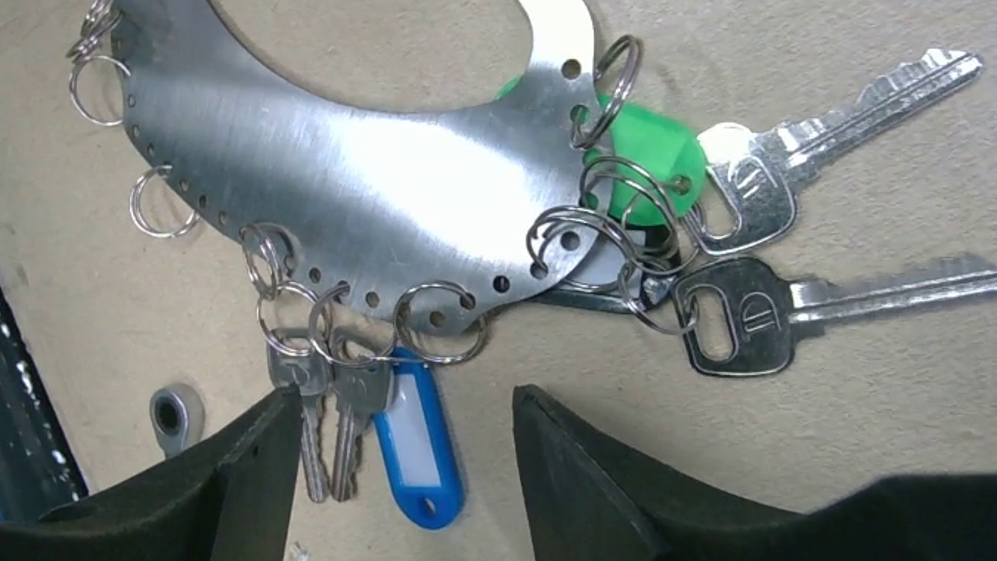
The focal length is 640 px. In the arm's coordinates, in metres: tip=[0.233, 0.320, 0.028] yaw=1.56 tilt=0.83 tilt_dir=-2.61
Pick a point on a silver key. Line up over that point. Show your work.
Silver key: at (776, 312)
Spot straight below the gripper: (444, 364)
Offset right in the picture ≈ 0.074 m
Offset up in the picture ≈ 0.021 m
Picture right, in the arm's axes = (cos(yaw), sin(yaw)) = (cos(1.56), sin(1.56)) = (0.011, 1.000)
Picture up, in the arm's axes = (-sin(yaw), cos(yaw)) = (-1.000, 0.011)
Move = offset right × picture right + offset up × picture up = 0.074 × (0.011, 1.000) + 0.021 × (-1.000, 0.011) = (-0.020, 0.074) m
Goal = tip + move = (0.233, 0.320) + (-0.020, 0.074) = (0.213, 0.394) m
Length of the move = √((-0.020)² + 0.074²) = 0.077 m
Lined up before moving (within 0.02 m)? 0.077 ≥ 0.02, so no
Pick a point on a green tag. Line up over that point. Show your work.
Green tag: at (655, 142)
Spot straight below the gripper: (444, 364)
Offset right in the picture ≈ 0.049 m
Offset up in the picture ≈ 0.054 m
Picture right, in the arm's axes = (cos(yaw), sin(yaw)) = (cos(1.56), sin(1.56)) = (0.011, 1.000)
Picture up, in the arm's axes = (-sin(yaw), cos(yaw)) = (-1.000, 0.011)
Move = offset right × picture right + offset up × picture up = 0.049 × (0.011, 1.000) + 0.054 × (-1.000, 0.011) = (-0.053, 0.050) m
Goal = tip + move = (0.233, 0.320) + (-0.053, 0.050) = (0.180, 0.370) m
Length of the move = √((-0.053)² + 0.050²) = 0.073 m
Lined up before moving (within 0.02 m)? 0.073 ≥ 0.02, so no
